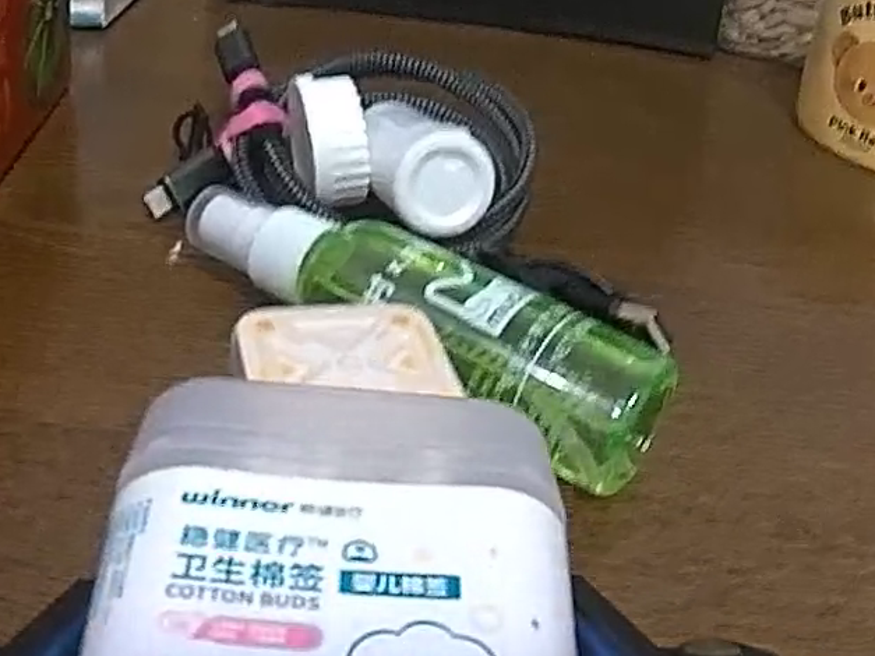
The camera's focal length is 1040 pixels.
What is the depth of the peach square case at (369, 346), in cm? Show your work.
Actual size ≈ 4.2 cm
Edges: (231, 336), (447, 353)
Size in pixels = √((447 − 231)² + (353 − 336)²) = 217 px
Depth = focal length × actual size ÷ size in pixels = 1040 × 4.2 ÷ 217 = 20.1 cm
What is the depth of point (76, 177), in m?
0.329
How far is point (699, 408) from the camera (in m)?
0.250
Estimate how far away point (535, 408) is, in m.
0.213
